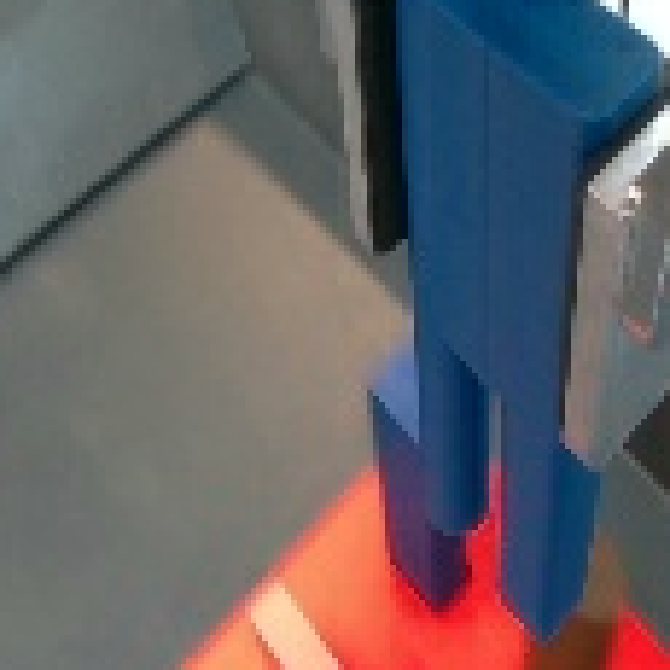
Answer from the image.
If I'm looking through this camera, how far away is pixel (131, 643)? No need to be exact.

The depth is 46 cm.

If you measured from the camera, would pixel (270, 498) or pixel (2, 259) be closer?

Should be pixel (270, 498).

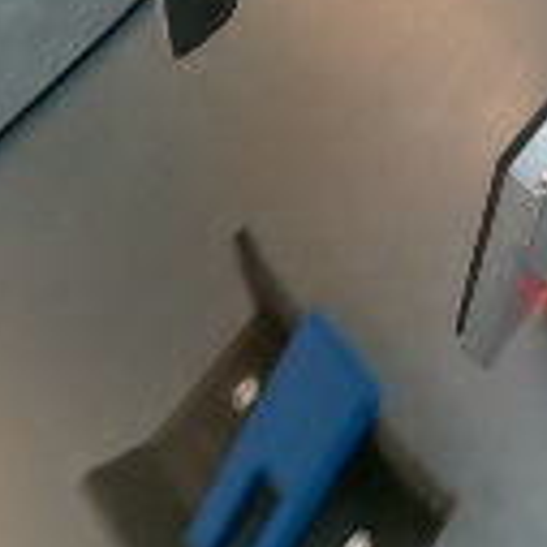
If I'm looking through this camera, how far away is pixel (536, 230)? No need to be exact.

The depth is 10 cm.

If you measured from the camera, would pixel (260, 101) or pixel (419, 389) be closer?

Should be pixel (419, 389).

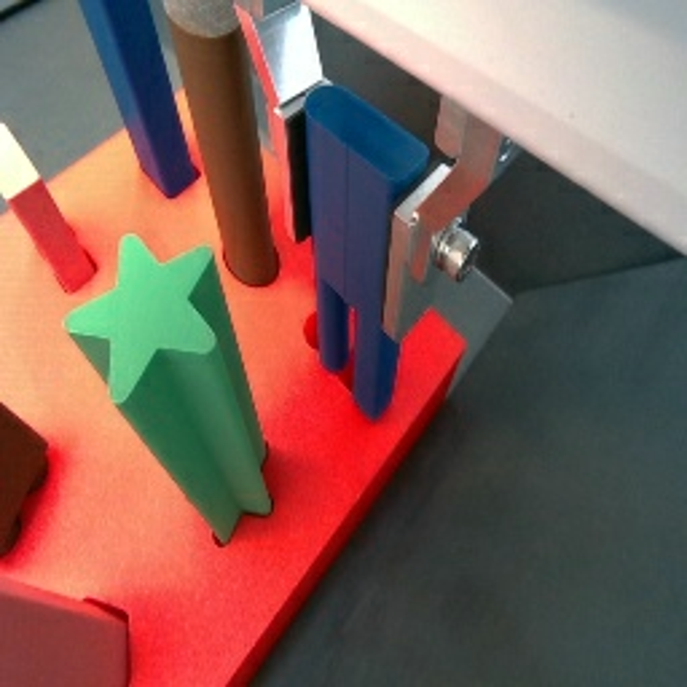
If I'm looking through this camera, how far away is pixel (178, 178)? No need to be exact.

The depth is 24 cm.

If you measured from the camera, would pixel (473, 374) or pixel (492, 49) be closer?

Should be pixel (492, 49).

